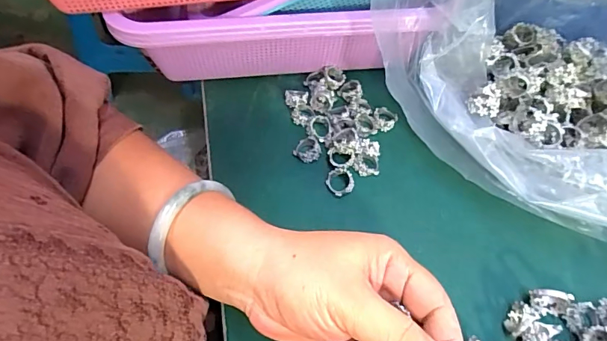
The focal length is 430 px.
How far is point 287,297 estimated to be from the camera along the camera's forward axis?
0.679ft

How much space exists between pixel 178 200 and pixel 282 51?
178 millimetres

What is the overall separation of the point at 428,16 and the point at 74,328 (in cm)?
32.1

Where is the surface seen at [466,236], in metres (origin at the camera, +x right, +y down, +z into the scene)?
(0.128, 0.052, 0.339)

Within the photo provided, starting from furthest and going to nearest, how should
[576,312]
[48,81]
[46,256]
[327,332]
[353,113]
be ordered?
[353,113] → [576,312] → [48,81] → [327,332] → [46,256]

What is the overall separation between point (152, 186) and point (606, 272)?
1.095ft

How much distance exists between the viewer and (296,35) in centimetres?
34.4

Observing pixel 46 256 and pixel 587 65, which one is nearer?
pixel 46 256

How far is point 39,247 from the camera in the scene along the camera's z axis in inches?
6.57

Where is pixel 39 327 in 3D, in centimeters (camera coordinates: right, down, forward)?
(-8.9, 5.3, 14.9)

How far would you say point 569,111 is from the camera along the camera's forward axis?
0.34 meters

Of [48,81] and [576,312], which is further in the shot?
[576,312]

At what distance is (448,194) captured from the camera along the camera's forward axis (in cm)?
36.0

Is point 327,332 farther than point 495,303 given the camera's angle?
No

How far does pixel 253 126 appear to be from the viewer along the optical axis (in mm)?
391

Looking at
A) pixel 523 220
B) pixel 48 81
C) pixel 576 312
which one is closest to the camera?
pixel 48 81

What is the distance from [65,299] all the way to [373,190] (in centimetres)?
25.3

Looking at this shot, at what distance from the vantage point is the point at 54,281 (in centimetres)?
16.1

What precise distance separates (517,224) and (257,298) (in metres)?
0.23

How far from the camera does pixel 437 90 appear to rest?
0.34 m

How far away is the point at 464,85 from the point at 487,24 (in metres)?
0.06

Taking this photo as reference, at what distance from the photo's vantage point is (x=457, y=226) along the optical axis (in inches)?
13.59

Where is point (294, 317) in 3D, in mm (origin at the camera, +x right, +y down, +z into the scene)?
(-4, 70, 208)
